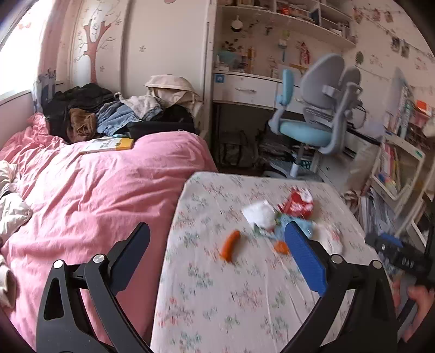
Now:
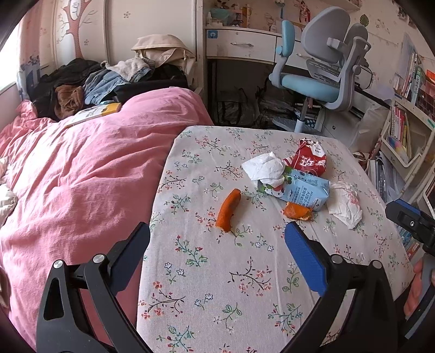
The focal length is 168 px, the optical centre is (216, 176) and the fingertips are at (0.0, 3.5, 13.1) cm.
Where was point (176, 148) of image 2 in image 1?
[187, 192]
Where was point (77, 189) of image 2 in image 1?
[101, 218]
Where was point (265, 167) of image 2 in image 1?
[260, 213]
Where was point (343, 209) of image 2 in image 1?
[325, 244]
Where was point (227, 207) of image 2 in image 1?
[229, 243]
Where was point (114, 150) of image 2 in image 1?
[134, 188]
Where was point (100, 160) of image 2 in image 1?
[122, 196]
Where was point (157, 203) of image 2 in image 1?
[171, 238]
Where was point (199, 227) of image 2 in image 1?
[207, 258]
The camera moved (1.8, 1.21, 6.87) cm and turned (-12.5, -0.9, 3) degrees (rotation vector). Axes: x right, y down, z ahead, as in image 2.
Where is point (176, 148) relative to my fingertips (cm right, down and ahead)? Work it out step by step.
In image 1: (187, 192)
Lens distortion: small
Without the rotation = (187, 192) rotated by (12.5, 0.9, -3) degrees = (190, 157)
Disparity in x = 190 - 176 = 14 px
Pixels from centre = 190 - 216 = -26 px
Depth = (focal length * move right - pixels from centre * move ahead) / disparity = (168 * 1.8 - (-26) * 6.87) / 14 = (302.4 - (-178.62)) / 14 = 481.02 / 14 = 34.4 cm
Right of the camera ~ -8.4 cm
Down from the camera ~ -6.0 cm
Offset = (right, down, depth) - fingertips = (-8.4, -6.0, 34.4) - (0.0, 3.5, 13.1) = (-8.4, -9.5, 21.3) cm
Between the fingers? no
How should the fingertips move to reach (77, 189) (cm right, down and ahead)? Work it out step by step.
In image 1: (101, 218)
Lens distortion: too large to triangulate
Estimated depth ~ 20.2 cm
Right of the camera ~ -22.6 cm
Down from the camera ~ 2.0 cm
Offset = (right, down, depth) - fingertips = (-22.6, 2.0, 20.2) - (0.0, 3.5, 13.1) = (-22.6, -1.5, 7.1) cm
Between the fingers? no
